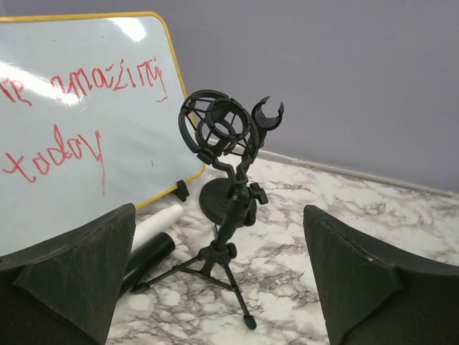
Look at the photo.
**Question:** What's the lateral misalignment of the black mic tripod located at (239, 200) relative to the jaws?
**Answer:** 1.5 centimeters to the right

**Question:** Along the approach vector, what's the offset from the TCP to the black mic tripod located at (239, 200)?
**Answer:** 8.8 centimeters

